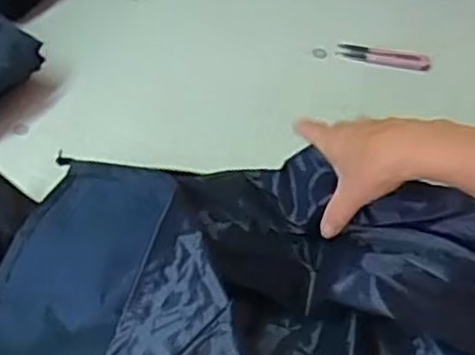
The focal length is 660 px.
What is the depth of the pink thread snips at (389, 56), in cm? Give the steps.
Endpoints: (336, 50), (431, 64)
Real size ≈ 10.8 cm
Size in the image = √((431 − 336)² + (64 − 50)²) = 96 px
Depth = focal length × real size ÷ size in the image = 660 × 10.8 ÷ 96 = 74.3 cm
